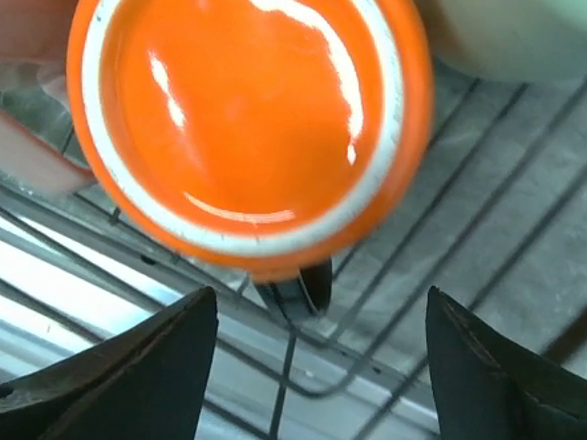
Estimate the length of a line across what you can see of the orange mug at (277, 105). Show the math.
Real size ≈ 7.9 cm
Edges: (71, 105), (432, 105)
Apparent size = 432 − 71 = 361 px
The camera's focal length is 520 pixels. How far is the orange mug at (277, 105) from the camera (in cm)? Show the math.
Distance from the camera = focal length × real size / apparent size = 520 × 7.9 / 361 = 11.4 cm
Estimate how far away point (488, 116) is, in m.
0.216
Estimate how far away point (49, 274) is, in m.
0.252
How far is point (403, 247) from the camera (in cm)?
23.9
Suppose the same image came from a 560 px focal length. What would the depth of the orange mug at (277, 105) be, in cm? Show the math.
Distance from the camera = focal length × real size / apparent size = 560 × 7.9 / 361 = 12.3 cm
